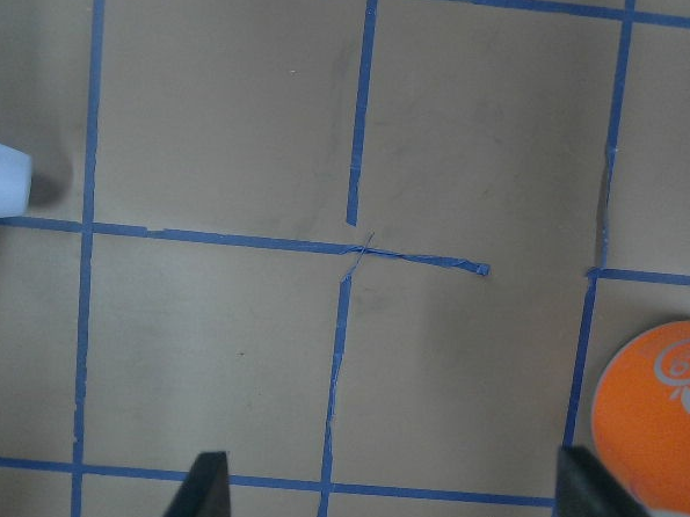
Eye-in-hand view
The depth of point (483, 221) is 50.6cm.
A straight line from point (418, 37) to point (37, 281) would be 41.6cm long.
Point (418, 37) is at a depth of 48.9cm.
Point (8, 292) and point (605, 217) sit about 56.5cm from each other.
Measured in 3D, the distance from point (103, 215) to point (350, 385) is 28.1cm.
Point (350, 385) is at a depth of 51.8cm.
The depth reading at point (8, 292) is 50.3cm.
